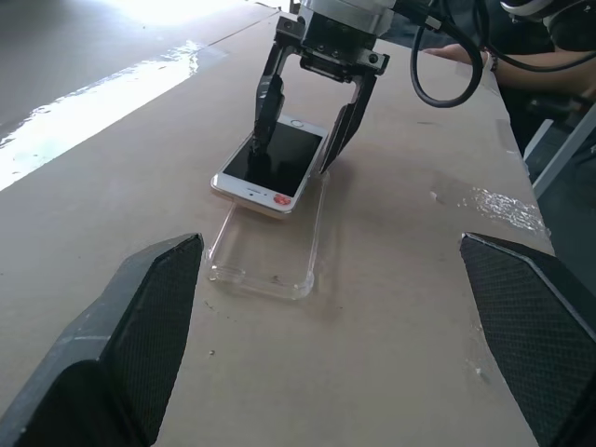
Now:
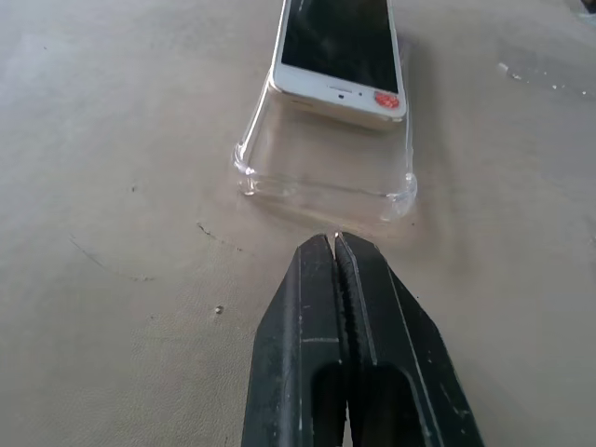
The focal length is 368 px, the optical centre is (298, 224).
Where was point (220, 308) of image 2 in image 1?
[212, 351]
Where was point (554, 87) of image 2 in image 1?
[476, 208]
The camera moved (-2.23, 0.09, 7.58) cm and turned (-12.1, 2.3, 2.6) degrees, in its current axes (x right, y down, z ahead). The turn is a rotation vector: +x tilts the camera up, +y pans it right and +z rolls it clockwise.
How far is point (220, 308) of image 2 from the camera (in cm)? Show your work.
Same point in image 1: (212, 351)
Lens distortion: small
Corrected for the turn = (212, 351) rotated by (12.1, -2.3, -2.6) degrees = (205, 273)
Shift in y = 273 - 308 = -35 px
Pixels from centre = 273 - 224 = 49 px
Depth = (focal length * move down - pixels from centre * move ahead) / shift = (368 * 0.09 - 49 * 7.58) / (-35) = (33.12 - 371.42) / (-35) = -338.3 / (-35) = 9.7 cm
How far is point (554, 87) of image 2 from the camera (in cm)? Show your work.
Same point in image 1: (476, 208)
Lens distortion: small
Corrected for the turn = (476, 208) rotated by (12.1, -2.3, -2.6) degrees = (461, 121)
Shift in x = 461 - 554 = -93 px
Pixels from centre = 461 - 298 = 163 px
Depth = (focal length * move right - pixels from centre * move ahead) / shift = (368 * (-2.23) - 163 * 7.58) / (-93) = (-820.64 - 1235.54) / (-93) = -2056.18 / (-93) = 22.1 cm
